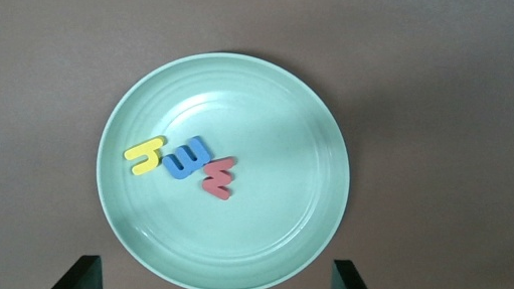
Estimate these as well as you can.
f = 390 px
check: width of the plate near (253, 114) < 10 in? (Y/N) Y.
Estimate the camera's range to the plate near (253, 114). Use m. The camera is 0.316 m from the plate near (253, 114).
